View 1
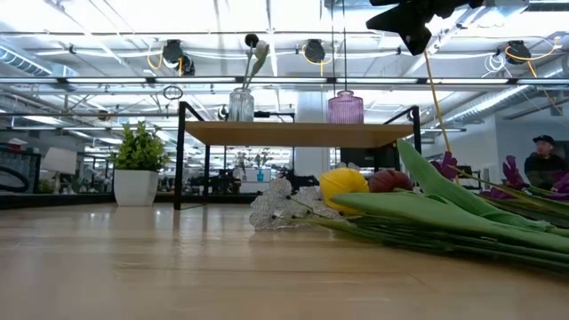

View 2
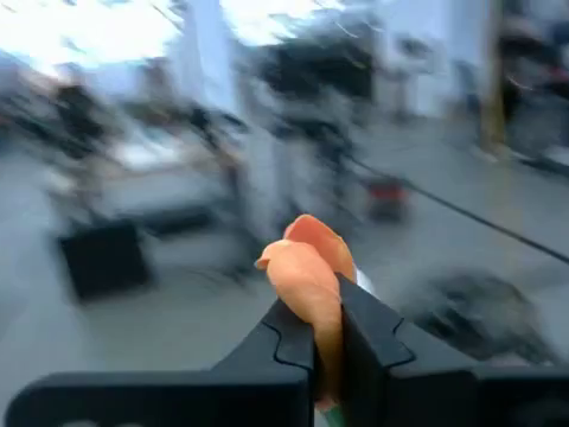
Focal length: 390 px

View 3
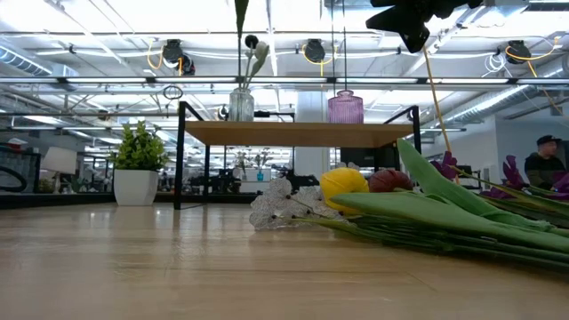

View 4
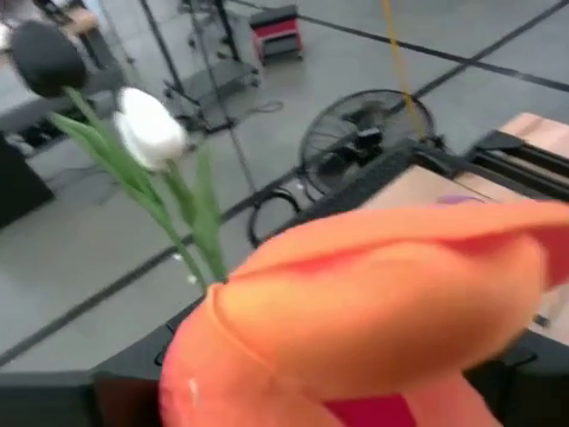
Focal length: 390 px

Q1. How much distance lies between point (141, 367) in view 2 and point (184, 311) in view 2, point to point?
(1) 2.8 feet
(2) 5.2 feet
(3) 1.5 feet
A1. (3)

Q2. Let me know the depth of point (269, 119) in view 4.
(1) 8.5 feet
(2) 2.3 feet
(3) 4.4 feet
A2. (1)

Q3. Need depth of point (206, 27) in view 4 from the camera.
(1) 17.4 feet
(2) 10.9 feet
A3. (2)

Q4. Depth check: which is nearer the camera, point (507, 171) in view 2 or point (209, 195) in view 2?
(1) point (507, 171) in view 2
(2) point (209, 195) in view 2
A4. (2)

